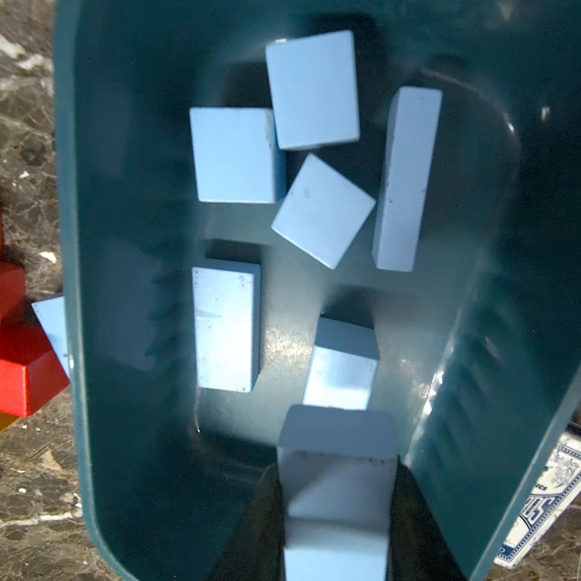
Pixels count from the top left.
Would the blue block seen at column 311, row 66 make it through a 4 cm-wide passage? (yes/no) Yes
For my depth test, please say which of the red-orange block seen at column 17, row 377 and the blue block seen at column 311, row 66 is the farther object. The red-orange block
